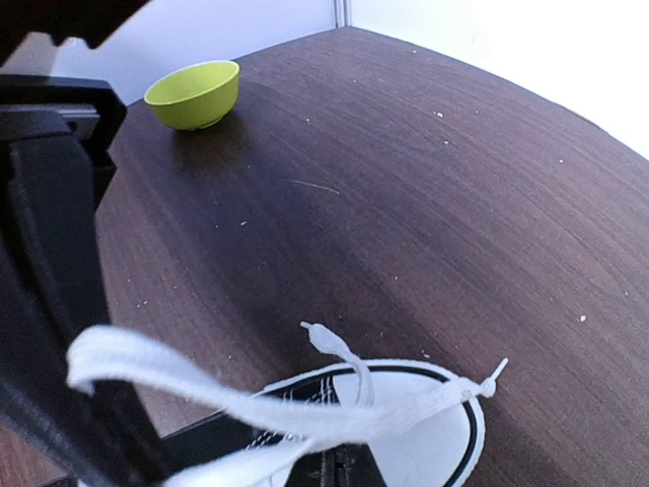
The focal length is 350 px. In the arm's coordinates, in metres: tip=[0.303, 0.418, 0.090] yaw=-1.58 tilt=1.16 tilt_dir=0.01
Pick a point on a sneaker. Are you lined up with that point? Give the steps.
Sneaker: at (390, 443)
Where the gripper would land if lowered vertically: (345, 456)
Offset right in the image: about 0.019 m
Offset up in the image: about -0.002 m
Image right, in the arm's axes = (cos(yaw), sin(yaw)) = (cos(-1.58), sin(-1.58)) = (-0.009, -1.000)
Image up, in the arm's axes = (-sin(yaw), cos(yaw)) = (1.000, -0.009)
Move = offset right * image right + offset up * image up = 0.019 * (-0.009, -1.000) + (-0.002) * (1.000, -0.009) = (-0.002, -0.019) m
New position = tip + move = (0.303, 0.418) + (-0.002, -0.019) = (0.301, 0.399) m
Length of the move = sqrt((-0.002)^2 + (-0.019)^2) = 0.019 m
Lined up (within 0.02 m)? 0.019 < 0.02, so yes
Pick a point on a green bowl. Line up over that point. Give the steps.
Green bowl: at (199, 83)
Where the gripper would land if lowered vertically: (345, 456)
Offset right in the image: about -0.165 m
Offset up in the image: about 0.384 m
Image right, in the arm's axes = (cos(yaw), sin(yaw)) = (cos(-1.58), sin(-1.58)) = (-0.009, -1.000)
Image up, in the arm's axes = (-sin(yaw), cos(yaw)) = (1.000, -0.009)
Move = offset right * image right + offset up * image up = -0.165 * (-0.009, -1.000) + 0.384 * (1.000, -0.009) = (0.385, 0.162) m
New position = tip + move = (0.303, 0.418) + (0.385, 0.162) = (0.688, 0.580) m
Length of the move = sqrt(0.385^2 + 0.162^2) = 0.418 m
Lined up to begin with (within 0.02 m)? 0.418 >= 0.02, so no
